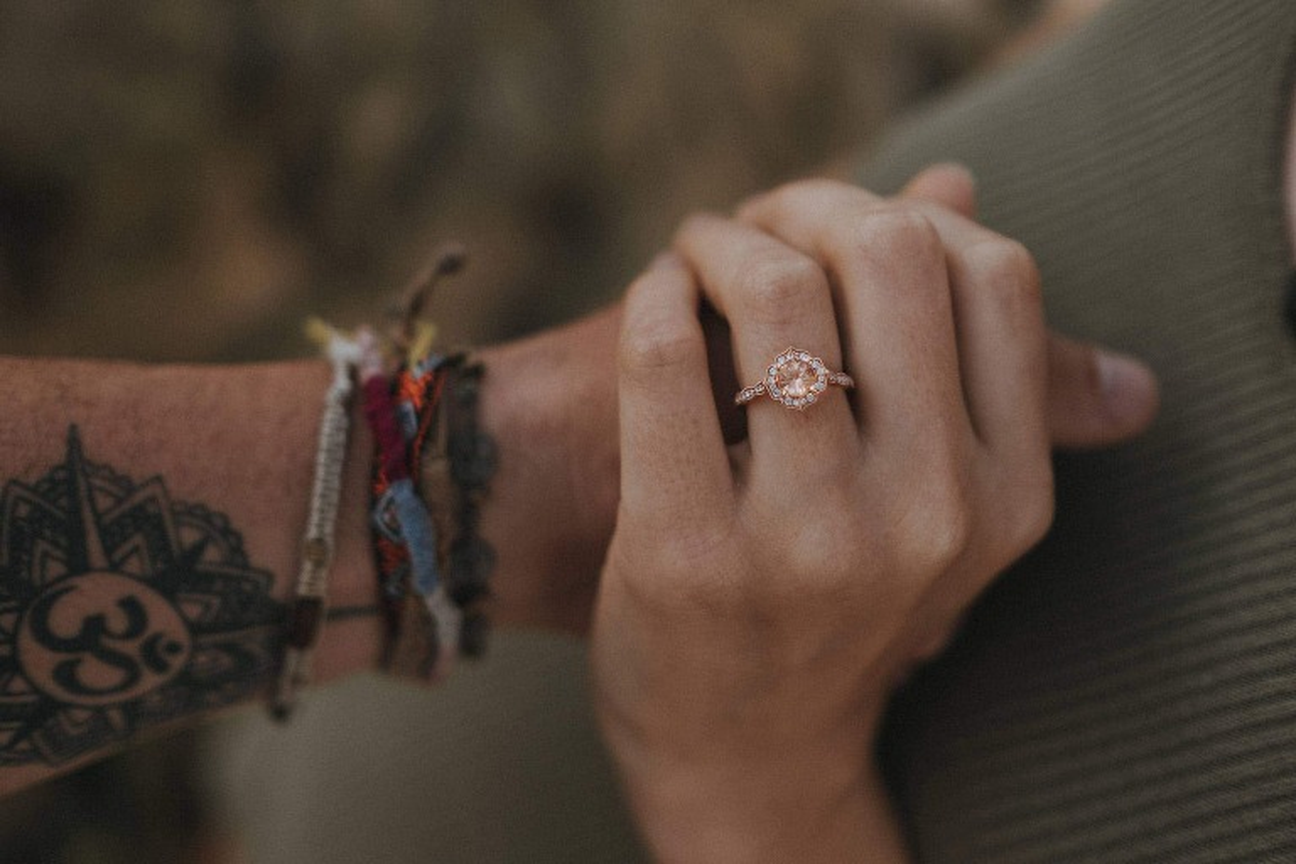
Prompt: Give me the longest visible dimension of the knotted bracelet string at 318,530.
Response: Roughly 72 mm

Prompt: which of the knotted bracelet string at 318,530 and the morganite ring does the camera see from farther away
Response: The knotted bracelet string

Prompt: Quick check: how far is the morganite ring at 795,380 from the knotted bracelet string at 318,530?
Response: Roughly 94 mm

